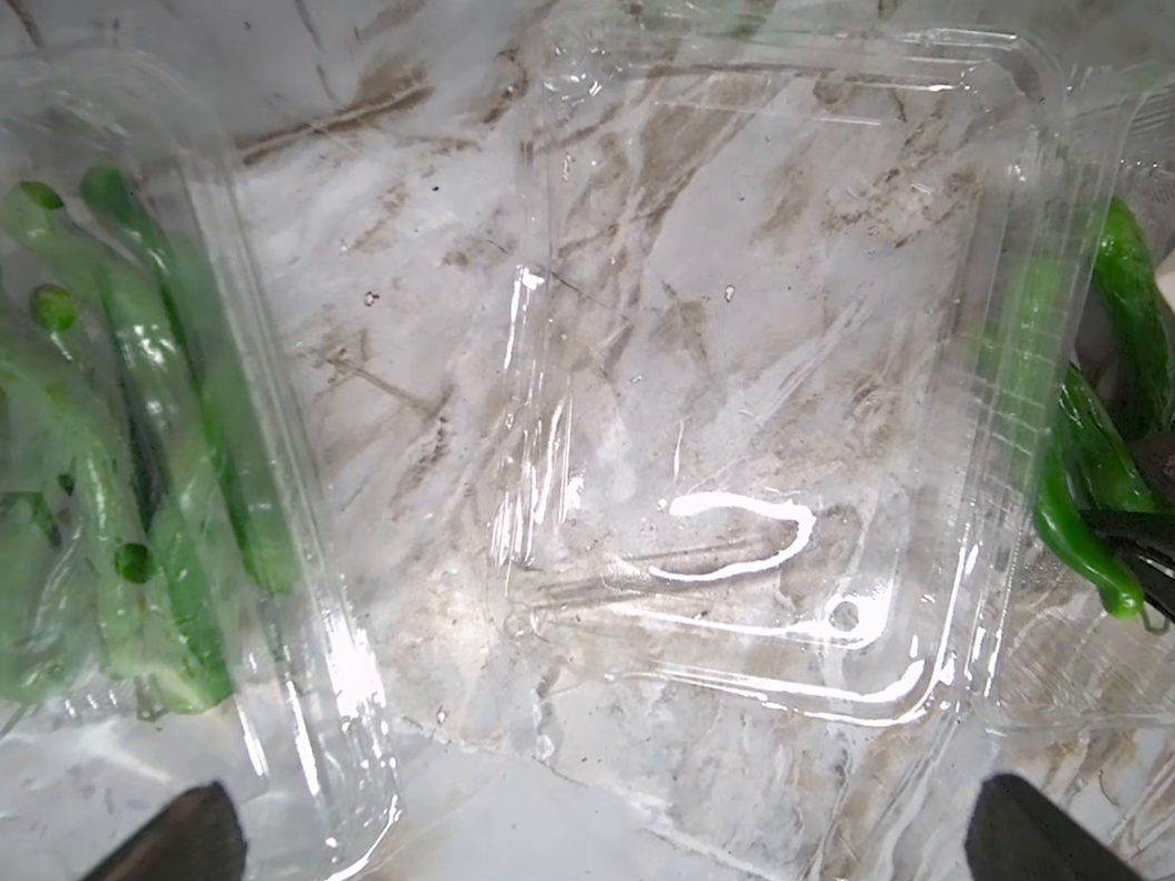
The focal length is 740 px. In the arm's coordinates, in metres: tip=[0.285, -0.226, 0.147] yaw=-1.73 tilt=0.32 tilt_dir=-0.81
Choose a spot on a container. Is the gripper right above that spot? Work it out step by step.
Container: pixel (794, 201)
Where the gripper would land: (524, 469)
Error right in the picture ~ 0.081 m
Error up in the picture ~ 0.073 m
Picture right, in the arm's axes = (cos(yaw), sin(yaw)) = (cos(-1.73), sin(-1.73)) = (-0.159, -0.987)
Picture up, in the arm's axes = (-sin(yaw), cos(yaw)) = (0.987, -0.159)
Move = error right * picture right + error up * picture up = 0.081 * (-0.159, -0.987) + 0.073 * (0.987, -0.159) = (0.059, -0.092) m
New position = tip + move = (0.285, -0.226) + (0.059, -0.092) = (0.344, -0.318) m
Length of the move = sqrt(0.059**2 + (-0.092)**2) = 0.109 m
Lined up (within 0.02 m)? 0.109 >= 0.02, so no
